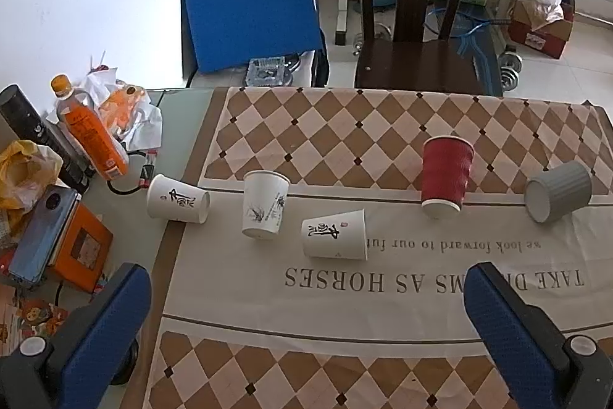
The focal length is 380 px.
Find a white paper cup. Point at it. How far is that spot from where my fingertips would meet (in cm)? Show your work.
Where the fingertips would meet: pixel (304, 253), depth ≈ 13.1 cm
White paper cup: pixel (171, 199), depth ≈ 56.8 cm
Ahead = object depth − fingertip depth = 56.8 − 13.1 = 43.7 cm
Right of the fingertips ≈ -21.0 cm
Down from the fingertips ≈ 3.5 cm
Distance = √(ahead² + right² + down²) = √(43.7² + (-21.0)² + 3.5²) = 48.6 cm
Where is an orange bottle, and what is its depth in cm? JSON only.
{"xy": [105, 151], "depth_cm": 61.3}
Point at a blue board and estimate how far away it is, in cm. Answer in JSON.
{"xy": [257, 18], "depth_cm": 123.5}
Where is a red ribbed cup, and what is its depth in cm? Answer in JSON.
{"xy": [449, 157], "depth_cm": 56.1}
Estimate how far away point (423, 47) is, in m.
1.403
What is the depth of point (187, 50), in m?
1.271
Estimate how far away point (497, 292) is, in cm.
9.7
